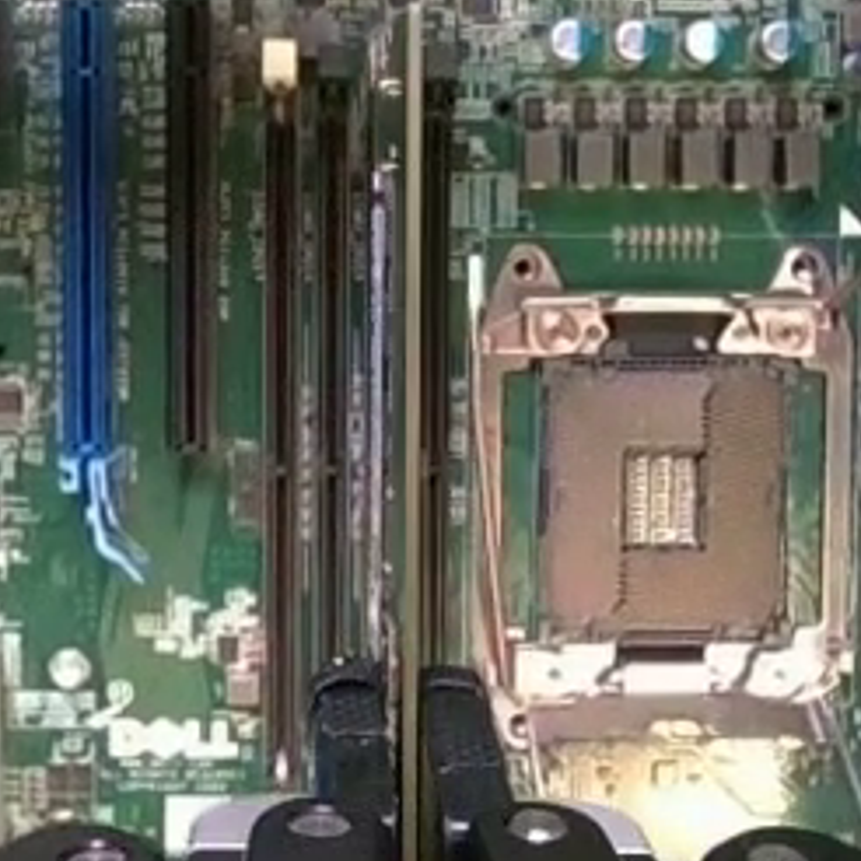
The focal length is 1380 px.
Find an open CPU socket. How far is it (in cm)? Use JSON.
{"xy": [663, 495], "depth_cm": 27.8}
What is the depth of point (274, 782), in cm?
28.0
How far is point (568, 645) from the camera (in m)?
0.278
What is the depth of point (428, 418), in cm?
27.4
